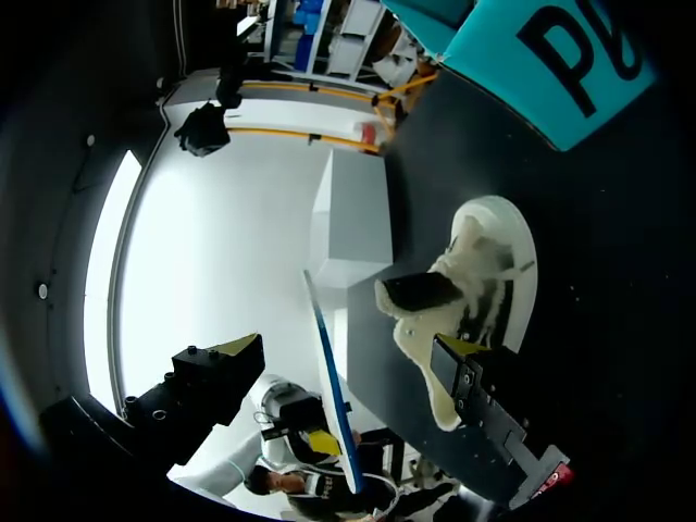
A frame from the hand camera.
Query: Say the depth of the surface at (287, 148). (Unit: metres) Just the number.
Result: 1.858
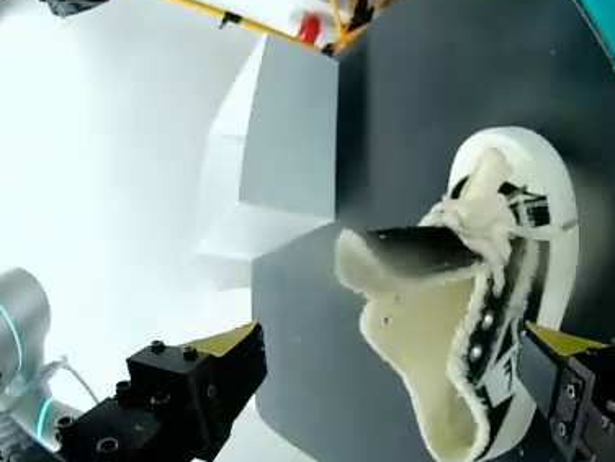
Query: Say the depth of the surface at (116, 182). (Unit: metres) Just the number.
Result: 1.466
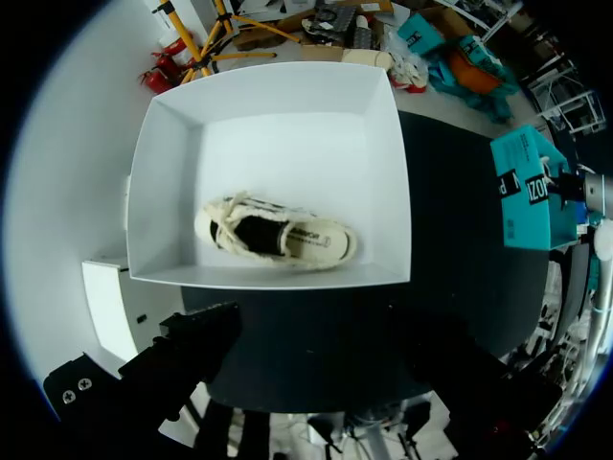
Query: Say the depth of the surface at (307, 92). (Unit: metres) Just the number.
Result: 0.274
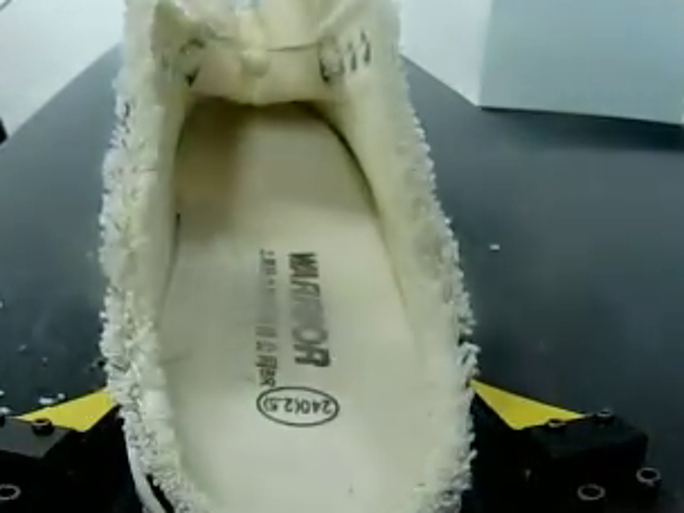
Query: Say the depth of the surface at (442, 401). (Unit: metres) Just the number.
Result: 0.094
